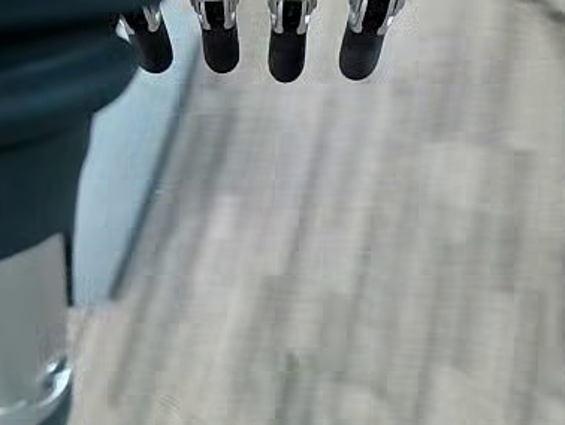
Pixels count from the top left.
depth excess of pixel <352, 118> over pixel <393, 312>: 10 cm
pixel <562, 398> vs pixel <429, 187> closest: Pixel <562, 398>
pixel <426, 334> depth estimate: 62 cm
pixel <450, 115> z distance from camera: 67 cm
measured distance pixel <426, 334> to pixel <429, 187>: 19 cm
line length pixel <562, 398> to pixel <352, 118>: 44 cm
